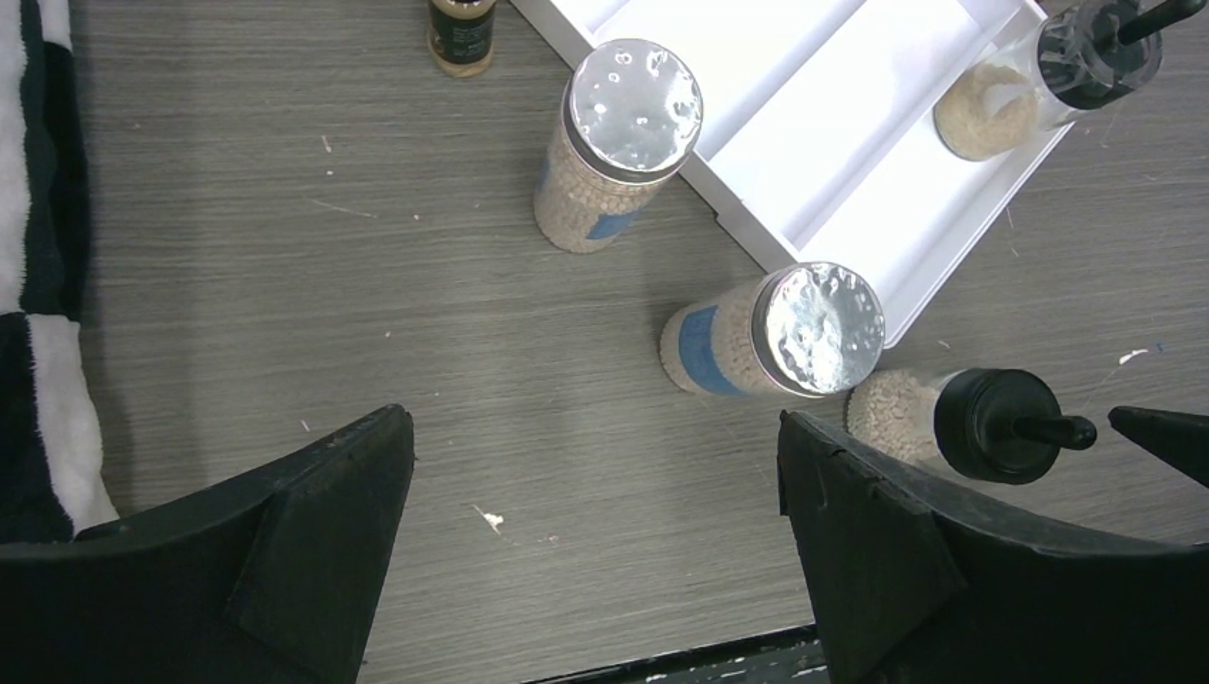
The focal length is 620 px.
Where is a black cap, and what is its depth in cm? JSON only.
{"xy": [1005, 431], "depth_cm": 31.7}
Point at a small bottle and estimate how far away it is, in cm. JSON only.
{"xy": [468, 60], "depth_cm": 36.4}
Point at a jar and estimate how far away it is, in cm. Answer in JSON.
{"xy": [628, 128], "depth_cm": 24.6}
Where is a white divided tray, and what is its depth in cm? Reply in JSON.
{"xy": [824, 171], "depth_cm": 42.6}
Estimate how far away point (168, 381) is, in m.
0.339
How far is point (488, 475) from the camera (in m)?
0.371
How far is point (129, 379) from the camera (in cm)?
33.5
